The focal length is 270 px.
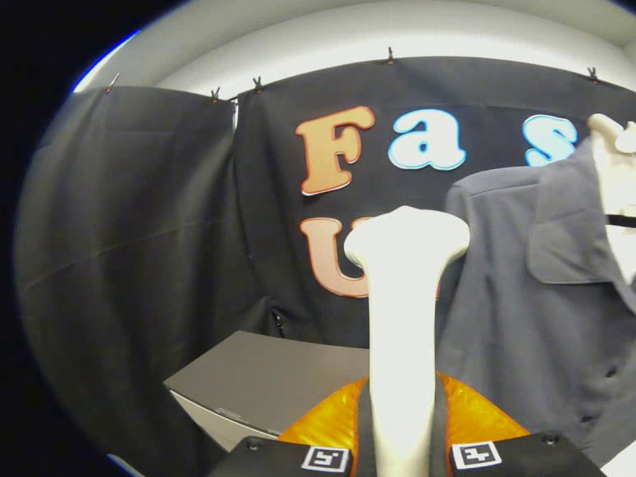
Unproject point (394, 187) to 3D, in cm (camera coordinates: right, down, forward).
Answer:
(24.7, -20.0, 86.6)

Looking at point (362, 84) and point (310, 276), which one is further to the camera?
point (310, 276)

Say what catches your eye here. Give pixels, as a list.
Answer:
- white mannequin form (629, 183)

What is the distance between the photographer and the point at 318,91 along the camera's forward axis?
954 mm

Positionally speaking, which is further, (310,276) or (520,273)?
(310,276)

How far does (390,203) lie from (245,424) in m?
0.82

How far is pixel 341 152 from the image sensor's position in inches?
37.14

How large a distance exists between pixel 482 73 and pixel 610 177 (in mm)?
833

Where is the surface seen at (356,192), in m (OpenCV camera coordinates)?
(0.129, -0.187, 0.934)

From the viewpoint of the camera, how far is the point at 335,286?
1.05 meters

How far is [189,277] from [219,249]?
0.622 feet

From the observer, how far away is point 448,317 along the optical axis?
0.746ft

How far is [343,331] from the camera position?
3.516 ft

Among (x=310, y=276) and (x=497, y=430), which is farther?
(x=310, y=276)

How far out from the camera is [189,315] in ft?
2.85

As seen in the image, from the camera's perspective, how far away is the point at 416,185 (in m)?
0.83

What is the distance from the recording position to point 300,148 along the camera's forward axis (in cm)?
101.7

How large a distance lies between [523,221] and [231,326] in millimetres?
1086
